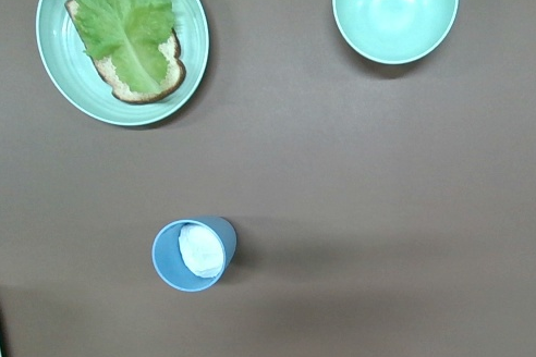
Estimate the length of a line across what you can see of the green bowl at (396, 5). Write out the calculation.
True size ≈ 13.2 cm
Edge pixels: (333, 11), (455, 11)
Apparent size = 455 - 333 = 122 px
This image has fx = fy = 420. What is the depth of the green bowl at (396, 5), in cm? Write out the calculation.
Distance = focal length · true size / apparent size = 420 · 13.2 / 122 = 45.4 cm
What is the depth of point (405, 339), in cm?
57.1
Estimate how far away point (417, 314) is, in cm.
56.4
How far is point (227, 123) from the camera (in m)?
0.520
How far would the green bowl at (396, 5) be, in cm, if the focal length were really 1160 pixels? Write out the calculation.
Distance = focal length · true size / apparent size = 1160 · 13.2 / 122 = 125.5 cm
